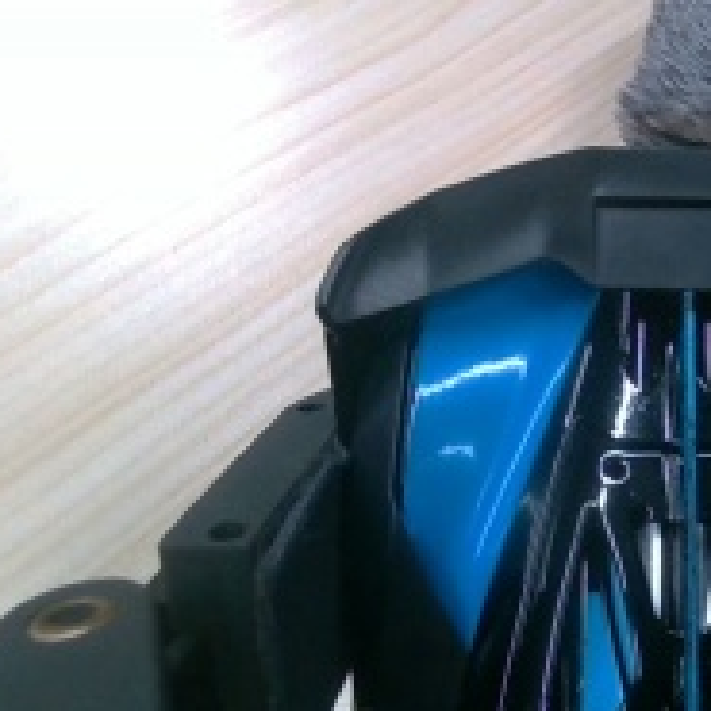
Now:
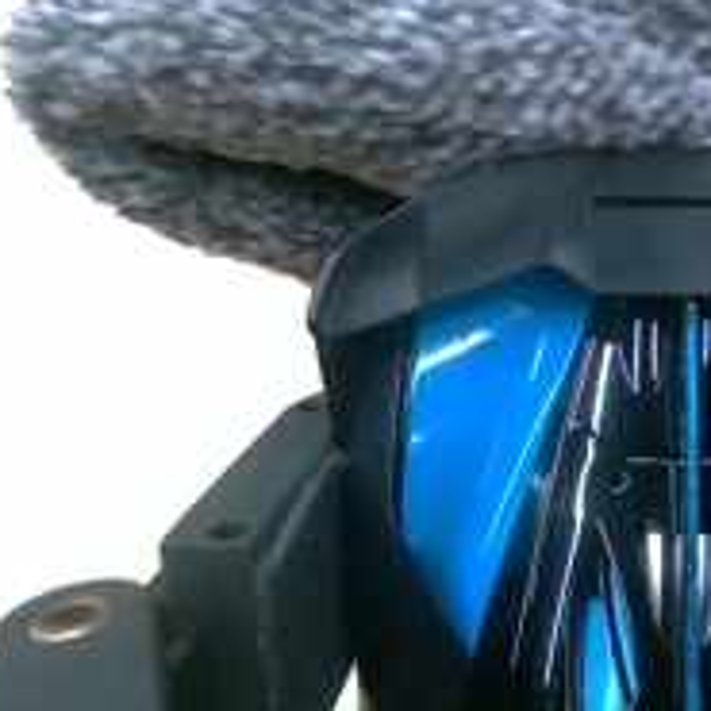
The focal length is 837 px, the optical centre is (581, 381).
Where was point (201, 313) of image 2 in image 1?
[162, 203]
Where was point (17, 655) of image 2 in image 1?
on the gripper
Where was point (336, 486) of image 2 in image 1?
on the gripper
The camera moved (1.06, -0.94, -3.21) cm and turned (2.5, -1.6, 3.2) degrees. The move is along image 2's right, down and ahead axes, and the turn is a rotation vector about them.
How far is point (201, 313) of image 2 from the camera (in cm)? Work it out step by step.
Match in image 1: (162, 203)
Lens distortion: small
Without the rotation = (162, 203) rotated by (-2.5, 1.6, -3.2) degrees = (186, 265)
Shift in y = 265 - 313 = -48 px
Pixels from centre = 265 - 381 = -116 px
Depth = (focal length × move down - pixels from centre × move ahead) / shift = (837 × (-0.94) - (-116) × (-3.21)) / (-48) = (-786.78 - 372.36) / (-48) = -1159.14 / (-48) = 24.1 cm
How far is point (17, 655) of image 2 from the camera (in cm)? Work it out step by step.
Match in image 1: it moves with the camera, so can't triangulate
Estimated depth ≈ 6.0 cm
